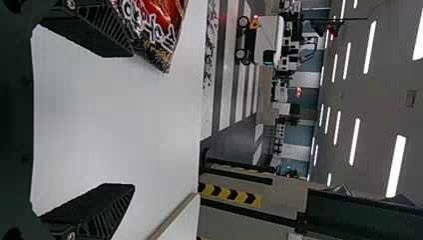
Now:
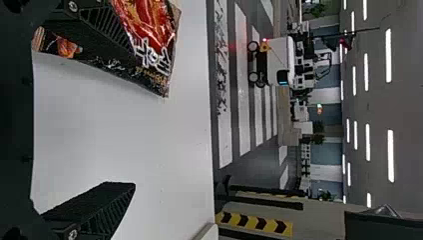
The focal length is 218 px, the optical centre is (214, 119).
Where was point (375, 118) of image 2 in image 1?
[347, 106]
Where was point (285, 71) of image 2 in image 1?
[272, 51]
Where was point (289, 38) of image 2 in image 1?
[280, 18]
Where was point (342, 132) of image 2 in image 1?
[316, 116]
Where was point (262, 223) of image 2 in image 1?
[234, 194]
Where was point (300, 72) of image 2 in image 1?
[286, 53]
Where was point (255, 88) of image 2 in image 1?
[241, 65]
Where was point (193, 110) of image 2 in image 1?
[188, 89]
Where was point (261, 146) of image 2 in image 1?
[240, 123]
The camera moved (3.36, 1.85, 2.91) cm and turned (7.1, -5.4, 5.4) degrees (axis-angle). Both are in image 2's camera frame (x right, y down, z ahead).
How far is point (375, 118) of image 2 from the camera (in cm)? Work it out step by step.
In image 1: (347, 106)
Lens distortion: small
Corrected for the turn = (347, 106) rotated by (-7.1, 5.4, -5.4) degrees = (376, 119)
Parallax in x = 376 - 375 = 1 px, too small to triangulate
Estimated depth ≈ 629.3 cm
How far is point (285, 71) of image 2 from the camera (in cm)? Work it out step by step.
In image 1: (272, 51)
Lens distortion: small
Corrected for the turn = (272, 51) rotated by (-7.1, 5.4, -5.4) degrees = (287, 72)
Parallax in x = 287 - 285 = 2 px, too small to triangulate
Estimated depth ≈ 337.8 cm
